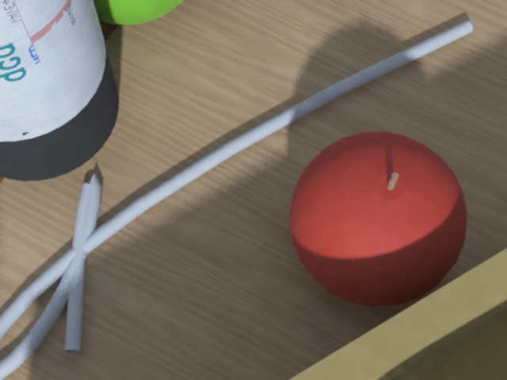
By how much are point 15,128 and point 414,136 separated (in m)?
0.177

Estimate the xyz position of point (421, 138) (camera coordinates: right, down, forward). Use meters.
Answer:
(0.078, -0.024, 0.371)

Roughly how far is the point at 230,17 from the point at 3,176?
13.2 centimetres

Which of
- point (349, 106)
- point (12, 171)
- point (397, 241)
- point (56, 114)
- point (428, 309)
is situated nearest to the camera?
point (428, 309)

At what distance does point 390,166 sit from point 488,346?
9.3cm

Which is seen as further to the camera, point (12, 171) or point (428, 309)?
point (12, 171)

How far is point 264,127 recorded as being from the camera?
0.365 m

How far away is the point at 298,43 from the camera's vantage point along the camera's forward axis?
0.390 meters

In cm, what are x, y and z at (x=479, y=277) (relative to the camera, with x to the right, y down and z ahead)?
(7.5, 2.9, 26.7)

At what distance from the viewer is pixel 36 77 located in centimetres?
29.1

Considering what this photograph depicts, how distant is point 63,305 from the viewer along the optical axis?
1.096 feet

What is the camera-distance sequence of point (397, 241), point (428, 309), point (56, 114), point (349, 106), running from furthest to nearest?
point (349, 106), point (56, 114), point (397, 241), point (428, 309)

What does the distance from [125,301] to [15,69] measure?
11.1cm

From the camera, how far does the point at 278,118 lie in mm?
367

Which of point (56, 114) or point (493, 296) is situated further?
point (56, 114)

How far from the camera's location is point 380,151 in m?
0.299

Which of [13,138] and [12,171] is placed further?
[12,171]

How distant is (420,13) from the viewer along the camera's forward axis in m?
0.398

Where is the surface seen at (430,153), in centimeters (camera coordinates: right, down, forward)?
(6.8, -1.4, 30.7)

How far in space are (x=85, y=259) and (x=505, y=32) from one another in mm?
228

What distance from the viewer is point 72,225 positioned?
35.2 centimetres

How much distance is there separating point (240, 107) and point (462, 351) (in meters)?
0.147

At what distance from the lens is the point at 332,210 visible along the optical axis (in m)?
0.293
